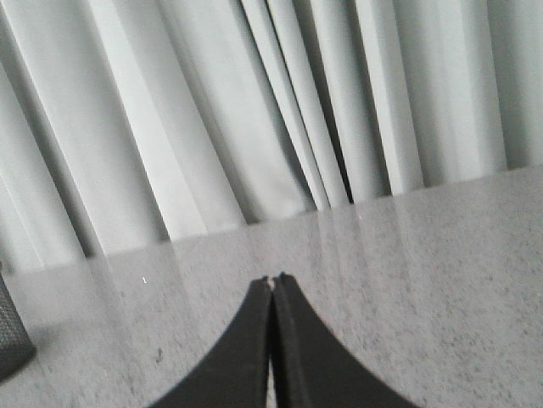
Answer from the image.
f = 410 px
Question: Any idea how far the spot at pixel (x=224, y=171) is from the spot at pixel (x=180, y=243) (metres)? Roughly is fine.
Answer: 0.13

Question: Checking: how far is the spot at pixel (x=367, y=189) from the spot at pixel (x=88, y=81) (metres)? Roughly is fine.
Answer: 0.46

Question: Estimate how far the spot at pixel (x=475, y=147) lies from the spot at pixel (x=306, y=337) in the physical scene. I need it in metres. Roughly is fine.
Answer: 0.61

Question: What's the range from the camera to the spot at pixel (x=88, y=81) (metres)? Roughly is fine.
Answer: 0.65

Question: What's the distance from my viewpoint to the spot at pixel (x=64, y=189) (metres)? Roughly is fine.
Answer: 0.70

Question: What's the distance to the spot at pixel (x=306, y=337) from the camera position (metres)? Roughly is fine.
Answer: 0.08

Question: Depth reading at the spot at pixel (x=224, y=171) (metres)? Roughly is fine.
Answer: 0.67

